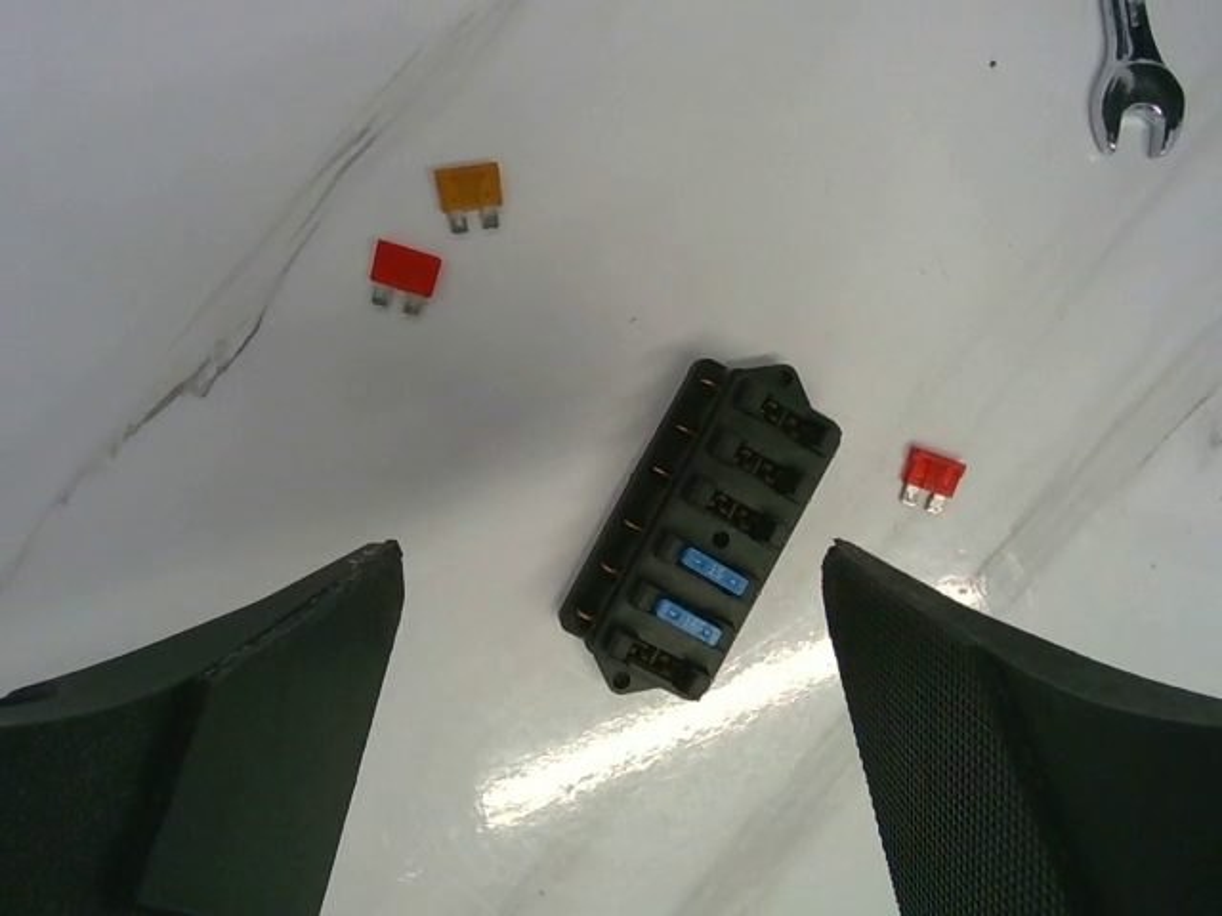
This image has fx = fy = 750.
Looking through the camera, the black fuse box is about 21.2 centimeters away.
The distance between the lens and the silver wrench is 24.5 centimeters.
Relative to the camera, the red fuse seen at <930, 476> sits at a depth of 24.7 centimeters.
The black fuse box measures 4.9 centimeters across.
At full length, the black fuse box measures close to 11.4 centimeters.
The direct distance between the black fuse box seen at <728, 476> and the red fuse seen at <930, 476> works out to 8.1 centimeters.
